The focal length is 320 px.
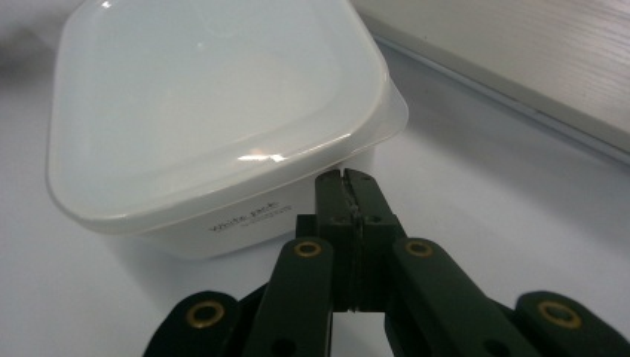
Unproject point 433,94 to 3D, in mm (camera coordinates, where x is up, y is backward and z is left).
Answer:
(45, -173, -64)

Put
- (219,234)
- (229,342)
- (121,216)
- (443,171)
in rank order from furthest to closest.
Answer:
(443,171) > (219,234) > (121,216) > (229,342)

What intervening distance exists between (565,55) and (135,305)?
0.23 metres

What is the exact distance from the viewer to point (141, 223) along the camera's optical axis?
0.302 ft

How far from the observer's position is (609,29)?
0.16 meters

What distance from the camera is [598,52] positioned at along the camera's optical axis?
0.502 feet

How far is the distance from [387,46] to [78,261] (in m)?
0.20

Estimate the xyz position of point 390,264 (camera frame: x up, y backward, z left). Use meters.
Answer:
(-0.019, -0.072, -0.017)

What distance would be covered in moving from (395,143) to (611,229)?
0.09 metres

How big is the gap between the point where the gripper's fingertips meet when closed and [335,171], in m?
0.009

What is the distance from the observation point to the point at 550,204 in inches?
5.45

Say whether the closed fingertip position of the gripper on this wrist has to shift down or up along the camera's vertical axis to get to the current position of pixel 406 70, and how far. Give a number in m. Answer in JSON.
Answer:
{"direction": "up", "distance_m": 0.067}

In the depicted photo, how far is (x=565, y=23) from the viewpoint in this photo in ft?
0.54

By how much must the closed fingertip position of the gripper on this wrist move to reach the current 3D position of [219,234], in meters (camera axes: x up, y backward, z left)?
(-0.016, -0.018, 0.047)

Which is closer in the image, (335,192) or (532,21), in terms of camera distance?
(335,192)

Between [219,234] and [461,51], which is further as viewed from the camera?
[461,51]

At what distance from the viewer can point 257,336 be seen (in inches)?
1.92

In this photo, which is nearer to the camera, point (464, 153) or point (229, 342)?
point (229, 342)

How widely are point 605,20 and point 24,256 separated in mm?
315

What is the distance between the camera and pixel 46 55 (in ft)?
0.77

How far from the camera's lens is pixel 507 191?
144 mm

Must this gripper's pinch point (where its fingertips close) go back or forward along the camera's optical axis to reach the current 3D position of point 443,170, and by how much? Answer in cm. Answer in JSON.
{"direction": "forward", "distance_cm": 4.0}

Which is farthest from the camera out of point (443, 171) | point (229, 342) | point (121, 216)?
point (443, 171)

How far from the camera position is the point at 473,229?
5.45 inches

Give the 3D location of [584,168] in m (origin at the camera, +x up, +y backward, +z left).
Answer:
(0.004, -0.143, -0.121)

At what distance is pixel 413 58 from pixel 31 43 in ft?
0.91
